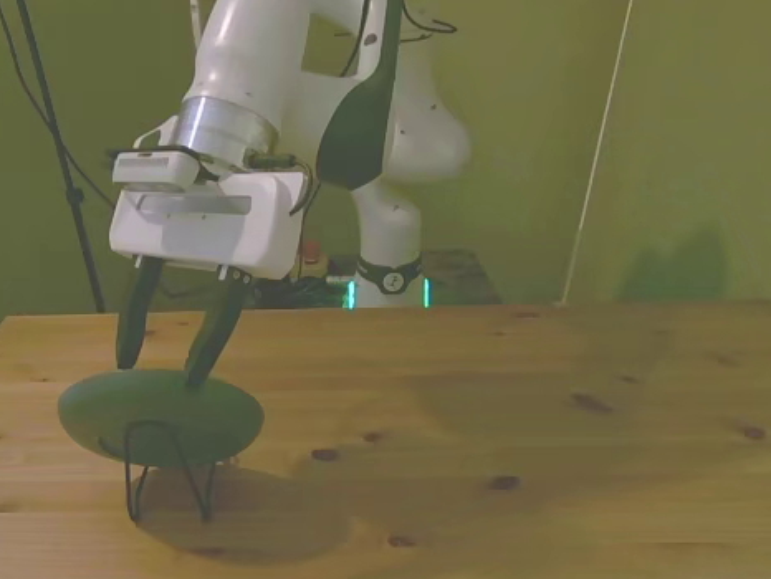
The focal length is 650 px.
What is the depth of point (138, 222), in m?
0.567
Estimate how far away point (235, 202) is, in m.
0.502
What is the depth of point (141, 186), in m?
0.574
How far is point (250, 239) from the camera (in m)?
0.480
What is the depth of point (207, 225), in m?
0.512
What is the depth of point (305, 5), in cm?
53.8
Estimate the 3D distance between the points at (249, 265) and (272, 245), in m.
0.025
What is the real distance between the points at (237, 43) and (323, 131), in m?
0.111
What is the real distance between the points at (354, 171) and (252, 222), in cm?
15.9
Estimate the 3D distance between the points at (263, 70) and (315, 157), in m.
0.104
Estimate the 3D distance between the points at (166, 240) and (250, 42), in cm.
17.0
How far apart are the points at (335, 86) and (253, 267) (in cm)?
21.8
